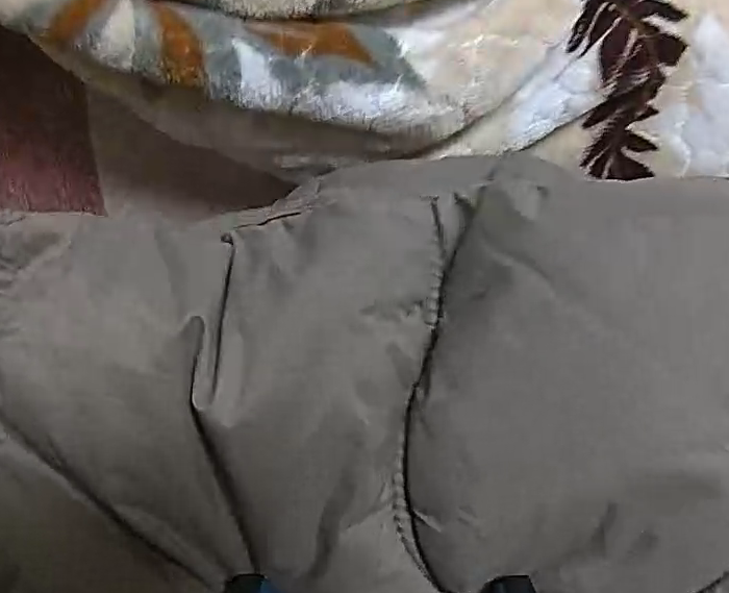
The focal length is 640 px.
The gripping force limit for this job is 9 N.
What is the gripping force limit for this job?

The gripping force limit is 9 N.

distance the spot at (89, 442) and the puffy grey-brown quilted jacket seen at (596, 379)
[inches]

3.6 in

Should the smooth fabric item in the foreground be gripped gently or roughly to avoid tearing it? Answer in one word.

Gently

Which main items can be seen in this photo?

A grey-brown padded garment and a patterned fleecy blanket

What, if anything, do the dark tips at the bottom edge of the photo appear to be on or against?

They appear to be on or against the grey-brown fabric.

